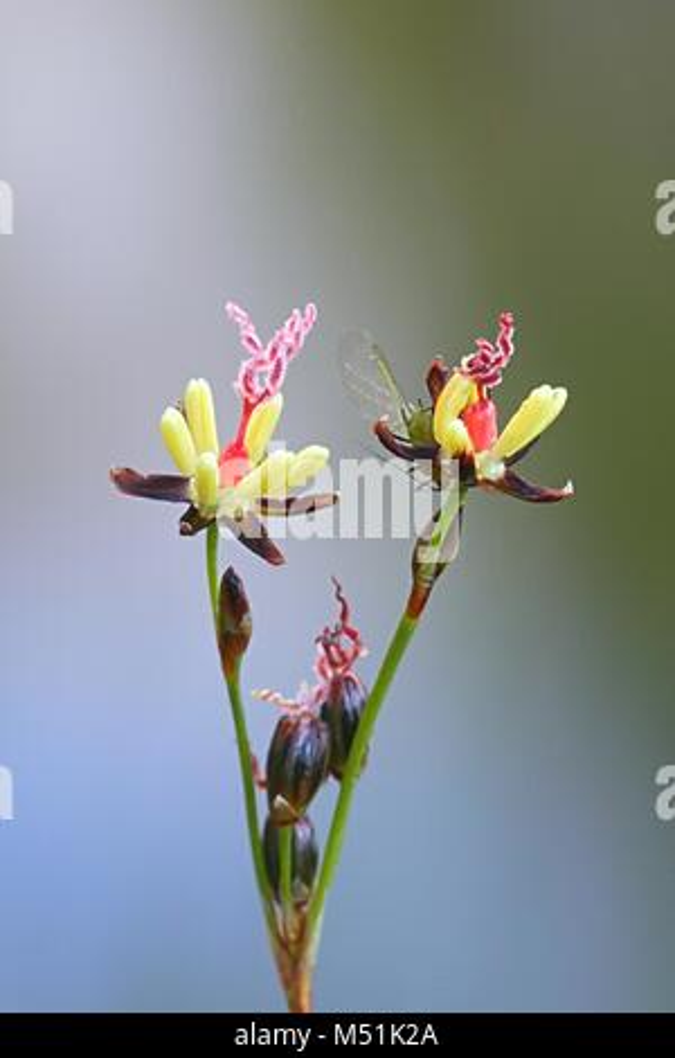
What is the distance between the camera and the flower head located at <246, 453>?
Roughly 1.5 inches from the viewpoint.
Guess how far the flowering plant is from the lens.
Estimated at 1.6 inches.
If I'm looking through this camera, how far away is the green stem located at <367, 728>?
That's 1.6 inches.
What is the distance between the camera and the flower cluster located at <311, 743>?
Maybe 1.6 inches.
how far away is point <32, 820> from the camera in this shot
About 1.8 inches.
